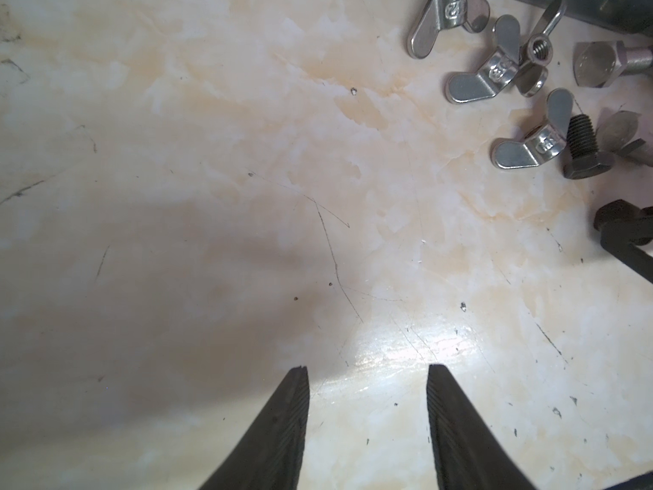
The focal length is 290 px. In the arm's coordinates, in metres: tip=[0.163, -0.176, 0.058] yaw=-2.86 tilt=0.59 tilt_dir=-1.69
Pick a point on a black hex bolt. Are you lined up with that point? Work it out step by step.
Black hex bolt: pixel (589, 163)
Where the gripper would land: (337, 341)
Error right in the picture: about 0.143 m
Error up in the picture: about 0.089 m
Picture right, in the arm's axes = (cos(yaw), sin(yaw)) = (cos(-2.86), sin(-2.86)) = (-0.961, -0.278)
Picture up, in the arm's axes = (-sin(yaw), cos(yaw)) = (0.278, -0.961)
Move = error right * picture right + error up * picture up = 0.143 * (-0.961, -0.278) + 0.089 * (0.278, -0.961) = (-0.113, -0.125) m
New position = tip + move = (0.163, -0.176) + (-0.113, -0.125) = (0.050, -0.301) m
Length of the move = sqrt((-0.113)^2 + (-0.125)^2) = 0.169 m
Lined up (within 0.02 m)? 0.169 >= 0.02, so no
